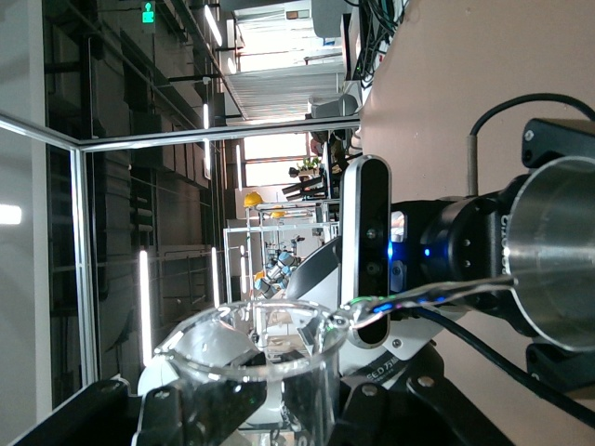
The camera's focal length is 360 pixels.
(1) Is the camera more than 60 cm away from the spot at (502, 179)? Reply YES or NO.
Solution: NO
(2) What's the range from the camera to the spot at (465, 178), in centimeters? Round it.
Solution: Depth: 54 cm.
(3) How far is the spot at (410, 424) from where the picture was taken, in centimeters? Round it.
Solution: Its depth is about 10 cm.
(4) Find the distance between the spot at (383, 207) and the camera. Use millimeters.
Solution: Around 209 mm.
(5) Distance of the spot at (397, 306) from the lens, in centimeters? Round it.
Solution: Approximately 18 cm.
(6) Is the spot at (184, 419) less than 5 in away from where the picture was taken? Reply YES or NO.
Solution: YES
